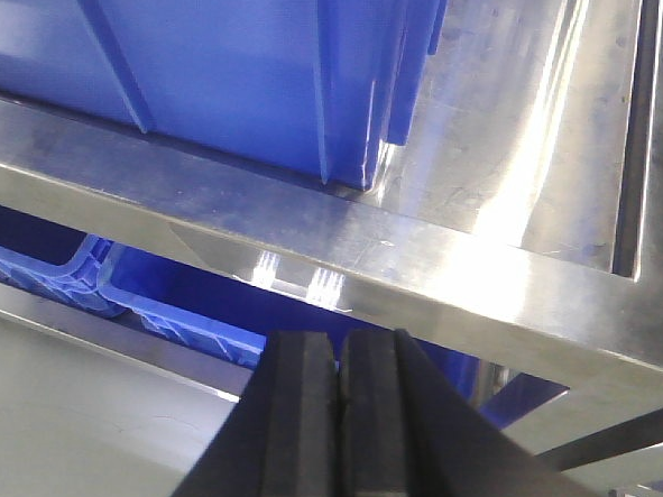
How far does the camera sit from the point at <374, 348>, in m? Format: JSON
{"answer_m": 0.106}
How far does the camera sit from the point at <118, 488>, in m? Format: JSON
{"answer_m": 0.976}
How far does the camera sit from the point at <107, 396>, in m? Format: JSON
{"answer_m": 1.052}
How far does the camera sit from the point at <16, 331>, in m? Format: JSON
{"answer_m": 1.116}
